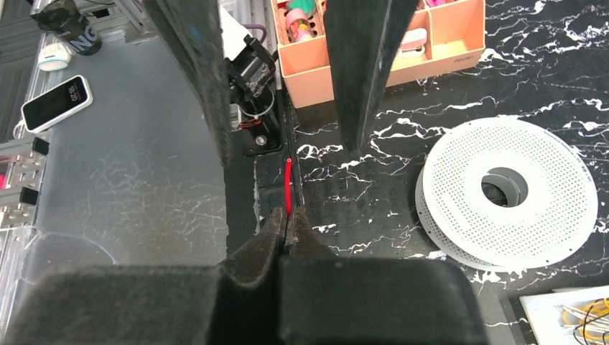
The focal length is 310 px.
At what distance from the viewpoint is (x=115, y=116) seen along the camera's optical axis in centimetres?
63.4

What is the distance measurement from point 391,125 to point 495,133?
0.508 feet

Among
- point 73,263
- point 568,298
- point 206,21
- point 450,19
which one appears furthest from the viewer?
point 73,263

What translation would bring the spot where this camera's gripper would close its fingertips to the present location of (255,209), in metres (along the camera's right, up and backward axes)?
(-0.073, -0.037, -0.357)

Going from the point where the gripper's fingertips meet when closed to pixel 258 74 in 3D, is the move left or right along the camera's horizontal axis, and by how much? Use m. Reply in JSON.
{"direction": "left", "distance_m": 0.060}

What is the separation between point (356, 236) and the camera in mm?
464

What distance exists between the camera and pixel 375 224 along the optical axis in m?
0.466

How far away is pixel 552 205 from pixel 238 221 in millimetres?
430

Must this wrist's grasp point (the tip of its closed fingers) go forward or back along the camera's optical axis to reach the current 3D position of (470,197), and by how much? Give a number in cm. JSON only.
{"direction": "forward", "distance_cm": 24.2}

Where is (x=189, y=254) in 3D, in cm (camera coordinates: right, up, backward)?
(-18.7, -12.6, -50.0)

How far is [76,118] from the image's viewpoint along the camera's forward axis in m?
0.650

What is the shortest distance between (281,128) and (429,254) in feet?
1.032

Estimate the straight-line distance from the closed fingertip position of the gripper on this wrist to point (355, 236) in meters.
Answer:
0.334

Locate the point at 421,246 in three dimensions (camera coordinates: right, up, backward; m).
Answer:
(0.166, -0.102, -0.444)

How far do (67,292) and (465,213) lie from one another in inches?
16.55

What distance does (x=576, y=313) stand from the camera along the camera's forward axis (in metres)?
0.374

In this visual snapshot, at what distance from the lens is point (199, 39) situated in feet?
0.299

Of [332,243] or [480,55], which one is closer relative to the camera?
[332,243]

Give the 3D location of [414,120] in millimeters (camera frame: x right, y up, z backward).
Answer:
(182, 92, -515)

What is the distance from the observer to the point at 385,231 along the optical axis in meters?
0.460

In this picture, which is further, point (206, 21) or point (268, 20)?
point (268, 20)

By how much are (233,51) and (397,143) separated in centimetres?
28.7

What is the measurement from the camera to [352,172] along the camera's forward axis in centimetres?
50.1

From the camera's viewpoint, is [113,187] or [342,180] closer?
[342,180]

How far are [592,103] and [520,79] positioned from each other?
10.5 cm

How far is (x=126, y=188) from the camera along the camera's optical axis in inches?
22.34

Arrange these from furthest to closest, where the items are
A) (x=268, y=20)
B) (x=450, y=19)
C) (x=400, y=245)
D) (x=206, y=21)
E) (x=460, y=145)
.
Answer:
1. (x=268, y=20)
2. (x=450, y=19)
3. (x=400, y=245)
4. (x=460, y=145)
5. (x=206, y=21)
